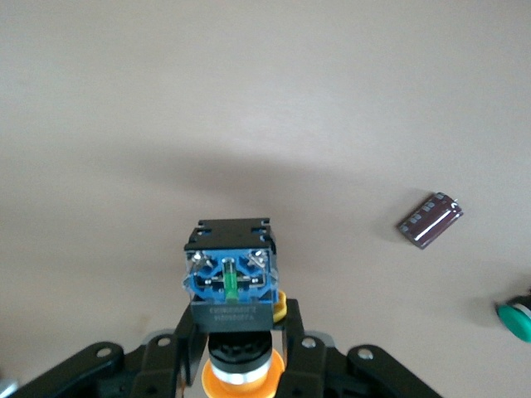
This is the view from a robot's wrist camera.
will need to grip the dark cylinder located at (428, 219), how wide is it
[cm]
My estimate is 3.2 centimetres.
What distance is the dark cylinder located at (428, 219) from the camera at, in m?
Around 0.297 metres.
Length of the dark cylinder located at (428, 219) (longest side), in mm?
Around 55 millimetres, longest side.
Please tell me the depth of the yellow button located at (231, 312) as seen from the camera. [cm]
That's 12.9 centimetres.
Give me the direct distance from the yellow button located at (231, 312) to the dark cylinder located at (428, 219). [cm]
approx 23.7 centimetres
